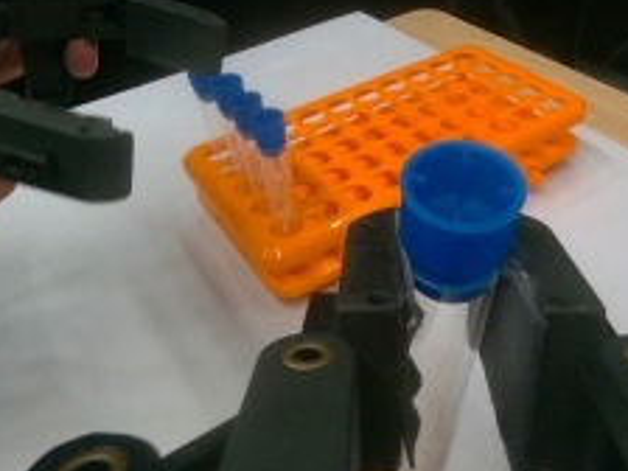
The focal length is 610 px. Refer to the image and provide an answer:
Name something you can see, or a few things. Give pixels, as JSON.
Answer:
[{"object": "clear test tube", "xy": [438, 385]}]

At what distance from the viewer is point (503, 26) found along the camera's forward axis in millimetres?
1587

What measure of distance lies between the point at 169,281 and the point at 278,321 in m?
0.078

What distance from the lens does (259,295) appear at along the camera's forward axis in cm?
35.9

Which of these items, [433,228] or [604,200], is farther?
[604,200]

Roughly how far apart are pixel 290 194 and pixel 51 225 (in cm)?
20.3

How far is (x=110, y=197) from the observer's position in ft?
0.584

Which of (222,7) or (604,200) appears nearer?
(604,200)

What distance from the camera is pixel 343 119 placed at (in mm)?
404

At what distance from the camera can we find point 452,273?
0.243ft

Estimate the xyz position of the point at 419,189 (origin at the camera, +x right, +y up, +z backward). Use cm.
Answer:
(1.3, 0.6, -7.4)

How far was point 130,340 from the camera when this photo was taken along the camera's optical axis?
347 mm

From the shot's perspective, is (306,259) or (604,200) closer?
(306,259)

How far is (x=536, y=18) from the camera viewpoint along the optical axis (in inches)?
59.51

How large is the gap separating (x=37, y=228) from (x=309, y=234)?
214mm

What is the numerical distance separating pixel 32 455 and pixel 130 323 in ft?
0.268

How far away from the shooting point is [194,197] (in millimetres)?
437

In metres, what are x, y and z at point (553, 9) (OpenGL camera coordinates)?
(0.603, 0.567, -1.462)
